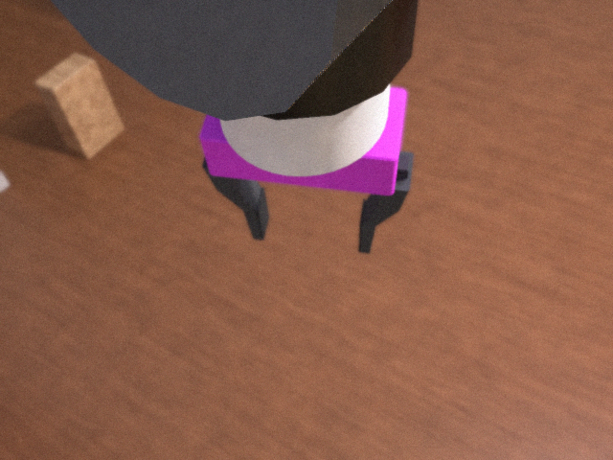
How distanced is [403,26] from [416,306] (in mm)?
1512

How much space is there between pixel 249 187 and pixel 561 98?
6.633 ft

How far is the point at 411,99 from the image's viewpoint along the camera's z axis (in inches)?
87.20

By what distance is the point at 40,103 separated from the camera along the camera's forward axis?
2496mm

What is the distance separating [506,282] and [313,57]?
1.631 m

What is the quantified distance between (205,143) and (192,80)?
0.311 feet

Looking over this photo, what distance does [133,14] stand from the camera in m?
0.165

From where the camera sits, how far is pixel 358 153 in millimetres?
248

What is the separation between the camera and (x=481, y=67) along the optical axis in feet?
7.469

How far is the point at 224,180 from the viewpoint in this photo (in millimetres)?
302

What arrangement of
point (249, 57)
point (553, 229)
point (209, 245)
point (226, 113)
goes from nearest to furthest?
point (249, 57)
point (226, 113)
point (553, 229)
point (209, 245)

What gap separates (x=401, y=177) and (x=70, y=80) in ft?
6.495

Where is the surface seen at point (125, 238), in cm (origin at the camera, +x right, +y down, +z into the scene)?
(-53.4, 2.4, 196.7)

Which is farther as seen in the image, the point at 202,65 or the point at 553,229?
the point at 553,229

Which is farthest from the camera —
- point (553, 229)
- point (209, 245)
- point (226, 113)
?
point (209, 245)

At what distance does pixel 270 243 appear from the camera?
1875 mm

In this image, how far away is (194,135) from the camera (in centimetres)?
224.2

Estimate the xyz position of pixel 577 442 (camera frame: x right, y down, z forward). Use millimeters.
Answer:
(567, 445, 1393)

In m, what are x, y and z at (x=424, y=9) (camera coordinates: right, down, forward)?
(0.457, -0.852, 2.566)

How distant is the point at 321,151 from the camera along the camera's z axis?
236mm

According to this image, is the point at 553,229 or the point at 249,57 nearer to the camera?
the point at 249,57

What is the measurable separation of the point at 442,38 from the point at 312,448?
1.592 m
